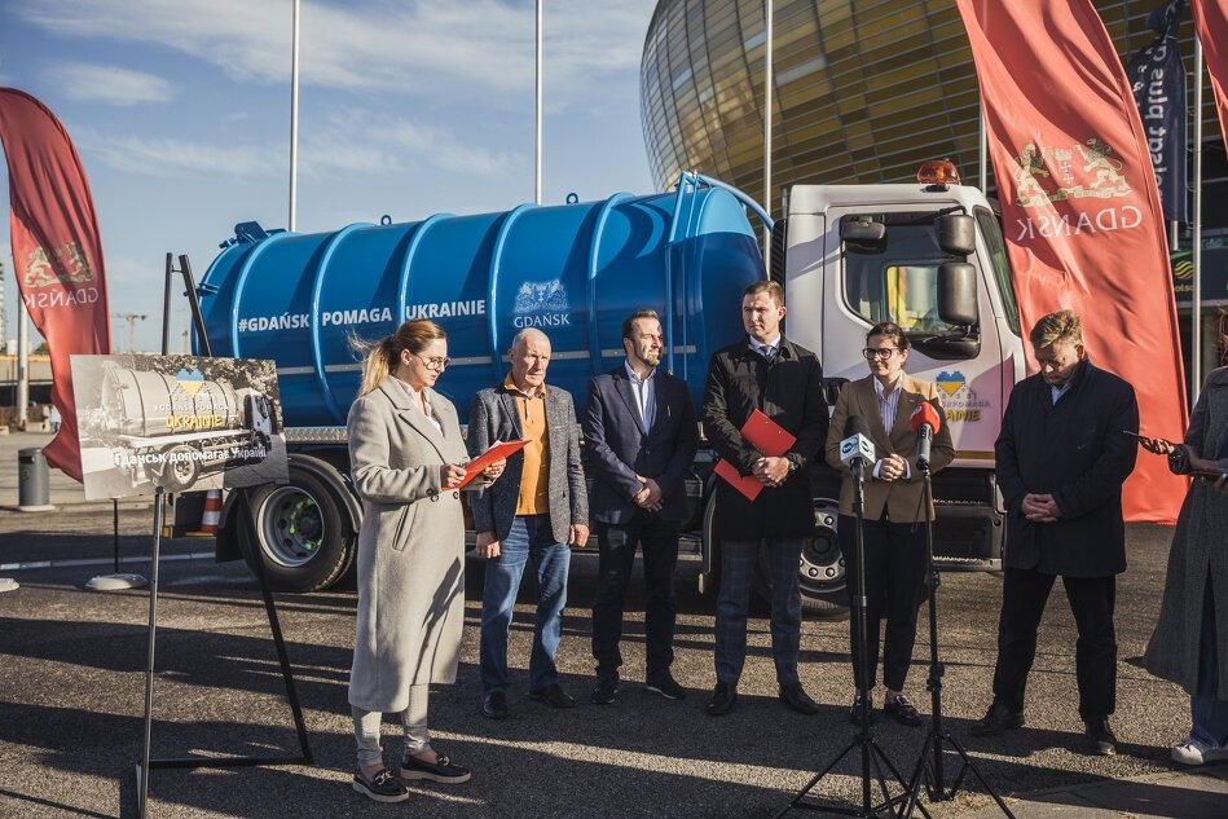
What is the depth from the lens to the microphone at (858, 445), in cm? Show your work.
Edge pixels: (859, 416), (865, 469)
Actual span parallel to the image plane: about 18.4 cm
Apparent span = sqrt((865 - 859)^2 + (469 - 416)^2) = 53 px
Focal length: about 1000 px
Depth = focal length * actual span / apparent span = 1000 * 18.4 / 53 = 347.2 cm
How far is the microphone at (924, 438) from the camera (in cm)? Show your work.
Edge pixels: (932, 404), (916, 465)
Actual span parallel to the image plane: about 23.2 cm
Apparent span = sqrt((932 - 916)^2 + (465 - 404)^2) = 63 px
Depth = focal length * actual span / apparent span = 1000 * 23.2 / 63 = 368.3 cm
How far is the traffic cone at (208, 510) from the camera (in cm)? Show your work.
Edge pixels: (220, 490), (199, 536)
Actual span parallel to the image plane: about 40.8 cm
Apparent span = sqrt((220 - 199)^2 + (536 - 490)^2) = 51 px
Depth = focal length * actual span / apparent span = 1000 * 40.8 / 51 = 800.0 cm
